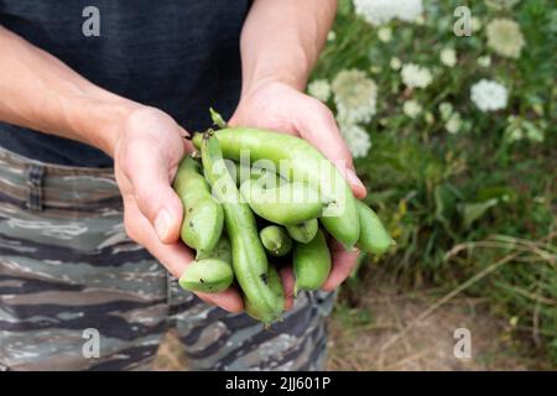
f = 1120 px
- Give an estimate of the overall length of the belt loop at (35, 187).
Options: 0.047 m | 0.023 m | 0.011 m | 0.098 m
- 0.047 m
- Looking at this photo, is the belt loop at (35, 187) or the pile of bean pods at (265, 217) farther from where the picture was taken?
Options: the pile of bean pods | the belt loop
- the belt loop
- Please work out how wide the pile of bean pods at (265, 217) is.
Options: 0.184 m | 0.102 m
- 0.184 m
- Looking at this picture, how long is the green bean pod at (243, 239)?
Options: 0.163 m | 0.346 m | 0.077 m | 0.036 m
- 0.163 m
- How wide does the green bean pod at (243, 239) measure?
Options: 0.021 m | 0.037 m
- 0.021 m
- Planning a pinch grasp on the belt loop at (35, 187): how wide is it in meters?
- 0.014 m
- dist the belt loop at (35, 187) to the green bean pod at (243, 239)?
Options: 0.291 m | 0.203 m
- 0.291 m
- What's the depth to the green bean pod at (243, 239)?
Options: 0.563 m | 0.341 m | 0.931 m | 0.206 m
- 0.931 m
